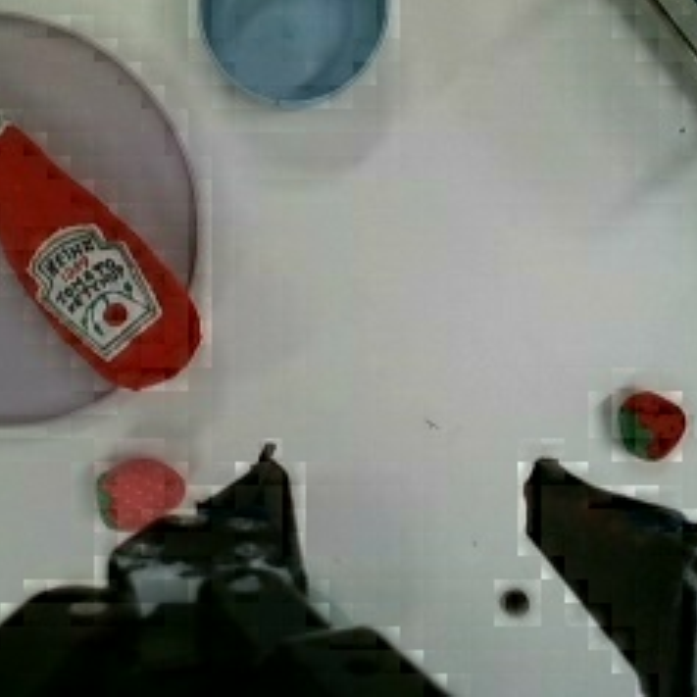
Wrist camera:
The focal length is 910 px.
Prompt: Which is horizontally closer to the image's left edge, the red-green fruit located at <651, 424> or the ketchup?
Response: the ketchup

Prompt: If a pointer landed on the red-green fruit located at <651, 424> when it was meant for the strawberry located at <139, 492>, which direction would correct it, right or left?
Response: left

Prompt: Facing the lens head-on, would the ketchup be off to your right or left?
Response: right

Prompt: Is the strawberry located at <139, 492> closer to the image's right edge than to its left edge?
Response: no

